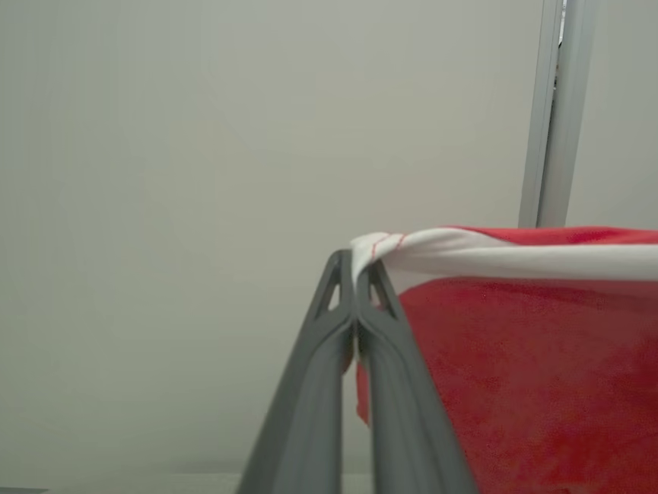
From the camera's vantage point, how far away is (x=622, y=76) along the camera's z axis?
0.469 m

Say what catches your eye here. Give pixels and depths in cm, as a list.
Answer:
- light post (554, 110): 49.3 cm

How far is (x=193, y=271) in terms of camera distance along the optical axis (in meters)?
0.590

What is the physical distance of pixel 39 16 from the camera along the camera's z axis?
0.507 m

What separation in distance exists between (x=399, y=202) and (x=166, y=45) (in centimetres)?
38.2

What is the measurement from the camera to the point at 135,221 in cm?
57.6

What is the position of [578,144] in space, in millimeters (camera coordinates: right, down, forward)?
(358, -148, 497)

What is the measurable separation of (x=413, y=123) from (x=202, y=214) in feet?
1.089

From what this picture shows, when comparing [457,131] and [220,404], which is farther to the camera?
[220,404]

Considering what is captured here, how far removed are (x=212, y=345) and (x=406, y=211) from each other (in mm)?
375

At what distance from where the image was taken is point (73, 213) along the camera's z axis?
1.906ft

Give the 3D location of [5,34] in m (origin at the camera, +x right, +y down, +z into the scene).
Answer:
(-0.444, -0.292, 0.518)

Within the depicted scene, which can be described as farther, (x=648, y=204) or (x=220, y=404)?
(x=220, y=404)

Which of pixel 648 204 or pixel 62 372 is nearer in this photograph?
pixel 648 204

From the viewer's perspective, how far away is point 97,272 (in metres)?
0.603

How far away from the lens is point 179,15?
493 millimetres

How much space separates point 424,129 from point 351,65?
0.431 feet

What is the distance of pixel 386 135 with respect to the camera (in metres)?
0.515
